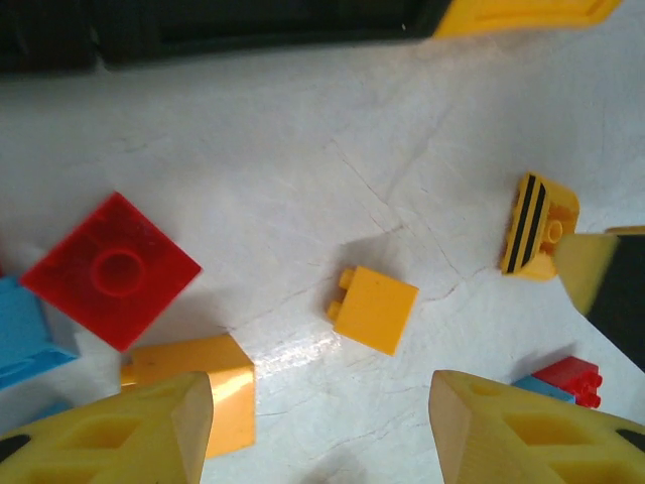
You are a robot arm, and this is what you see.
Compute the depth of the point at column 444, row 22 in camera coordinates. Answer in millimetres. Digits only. 144
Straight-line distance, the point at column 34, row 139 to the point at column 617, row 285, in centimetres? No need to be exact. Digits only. 21
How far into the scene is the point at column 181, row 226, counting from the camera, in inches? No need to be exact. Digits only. 6
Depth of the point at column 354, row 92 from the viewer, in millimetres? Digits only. 178
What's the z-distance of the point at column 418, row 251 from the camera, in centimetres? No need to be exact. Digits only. 21
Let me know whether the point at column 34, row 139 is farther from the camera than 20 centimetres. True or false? False.
